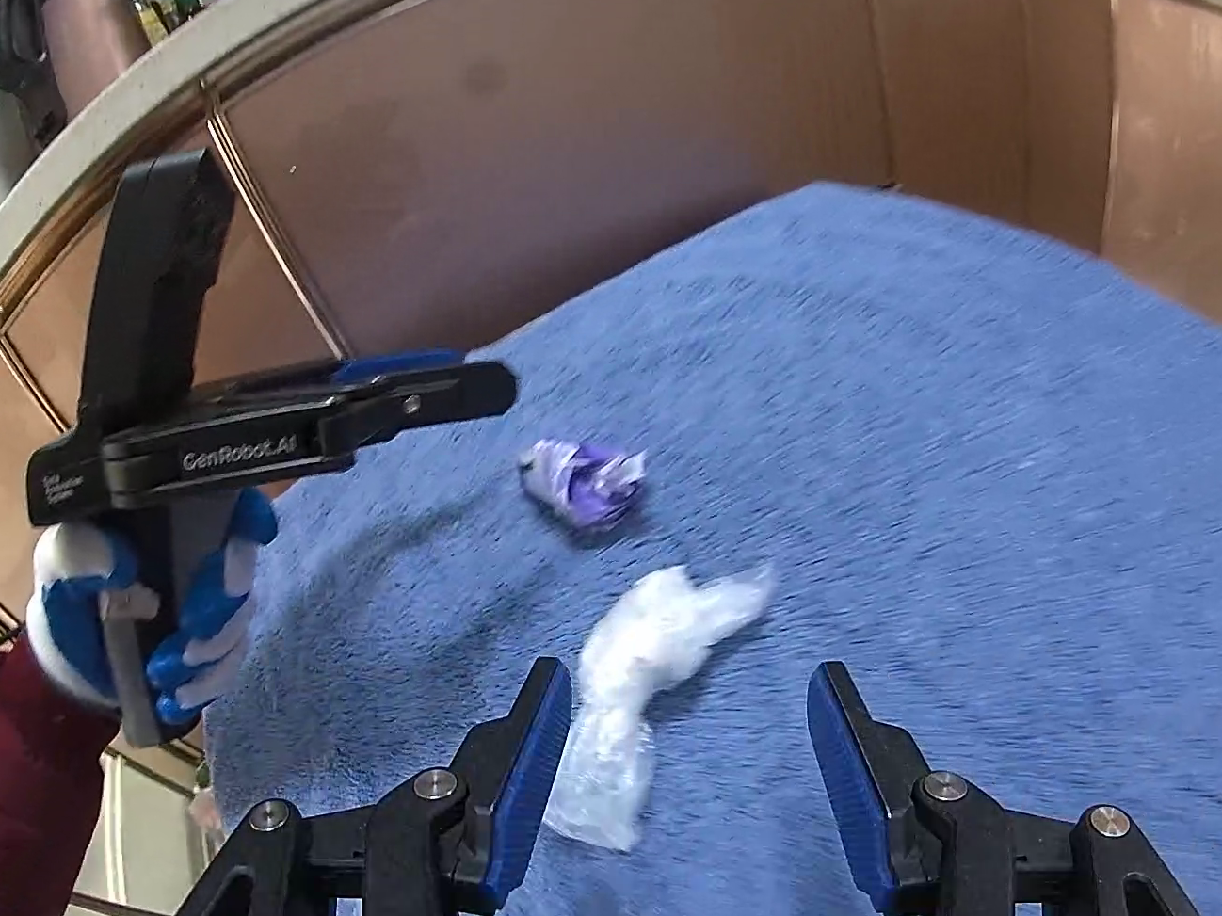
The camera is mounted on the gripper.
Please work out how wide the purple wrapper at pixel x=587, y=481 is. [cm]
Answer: 3.7 centimeters
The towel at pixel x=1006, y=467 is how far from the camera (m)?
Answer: 0.225 meters
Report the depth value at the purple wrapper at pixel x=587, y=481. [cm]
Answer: 23.6 centimeters
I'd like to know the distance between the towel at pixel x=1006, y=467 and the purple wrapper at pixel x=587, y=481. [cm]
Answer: 18.0 centimeters
